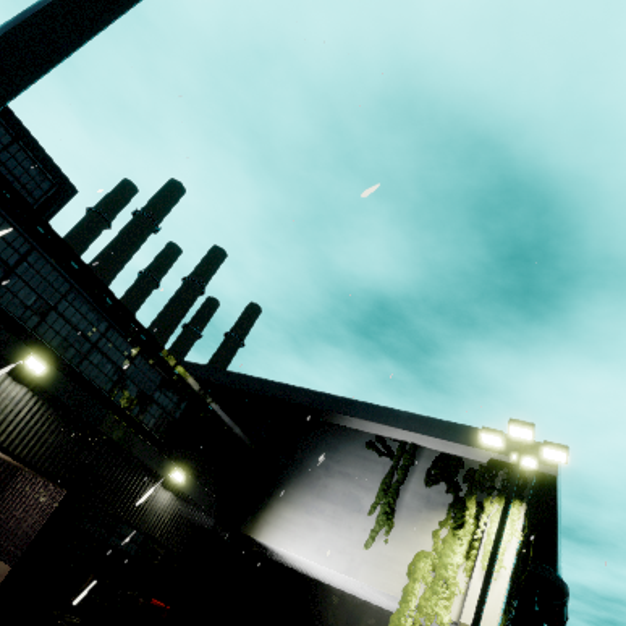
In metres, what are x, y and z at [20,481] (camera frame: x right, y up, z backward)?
(-7.55, -4.46, -13.89)

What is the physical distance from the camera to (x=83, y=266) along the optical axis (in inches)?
499

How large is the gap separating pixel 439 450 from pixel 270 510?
21.3 ft

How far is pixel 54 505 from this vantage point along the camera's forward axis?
12923 millimetres

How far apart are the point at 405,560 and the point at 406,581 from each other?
621mm

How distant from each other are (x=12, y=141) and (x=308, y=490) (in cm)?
1404

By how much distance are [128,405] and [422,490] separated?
32.2ft

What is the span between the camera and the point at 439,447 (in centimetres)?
1762

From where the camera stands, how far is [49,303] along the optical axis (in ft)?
40.7

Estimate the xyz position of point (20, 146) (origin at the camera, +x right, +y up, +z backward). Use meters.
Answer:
(-7.63, 4.31, -14.51)

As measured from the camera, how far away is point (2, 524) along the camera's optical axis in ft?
43.0

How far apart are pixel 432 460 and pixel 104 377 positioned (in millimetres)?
10946

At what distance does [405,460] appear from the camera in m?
17.9

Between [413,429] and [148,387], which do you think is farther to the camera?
[413,429]

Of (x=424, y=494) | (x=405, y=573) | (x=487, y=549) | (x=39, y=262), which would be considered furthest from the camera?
(x=424, y=494)

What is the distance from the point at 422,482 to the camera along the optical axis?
56.7 ft

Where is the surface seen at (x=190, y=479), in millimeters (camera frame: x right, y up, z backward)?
(-3840, -5400, -16600)

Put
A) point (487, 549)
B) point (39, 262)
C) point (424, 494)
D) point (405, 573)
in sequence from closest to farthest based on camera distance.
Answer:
point (39, 262) < point (487, 549) < point (405, 573) < point (424, 494)

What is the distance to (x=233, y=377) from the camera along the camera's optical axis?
22.4 m

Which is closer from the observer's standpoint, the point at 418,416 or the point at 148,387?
the point at 148,387

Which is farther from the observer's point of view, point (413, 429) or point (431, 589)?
point (413, 429)

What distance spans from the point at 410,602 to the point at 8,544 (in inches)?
427

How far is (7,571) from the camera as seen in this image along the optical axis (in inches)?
477
